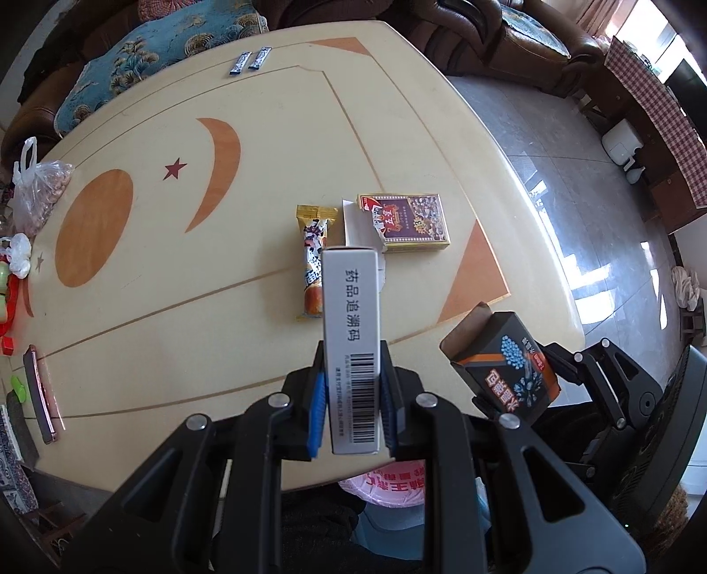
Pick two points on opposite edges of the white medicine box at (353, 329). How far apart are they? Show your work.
Physical size ≈ 2.0 cm
Opposite edges: (323, 329), (381, 329)
Apparent size = 381 − 323 = 58 px
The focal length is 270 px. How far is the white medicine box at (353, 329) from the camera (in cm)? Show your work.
Depth = focal length × physical size ÷ apparent size = 270 × 2.0 ÷ 58 = 9.3 cm
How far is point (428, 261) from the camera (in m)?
0.277
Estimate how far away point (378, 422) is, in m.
0.097
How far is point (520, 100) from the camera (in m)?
1.060
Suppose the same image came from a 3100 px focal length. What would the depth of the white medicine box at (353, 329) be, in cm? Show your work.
Depth = focal length × physical size ÷ apparent size = 3100 × 2.0 ÷ 58 = 106.9 cm
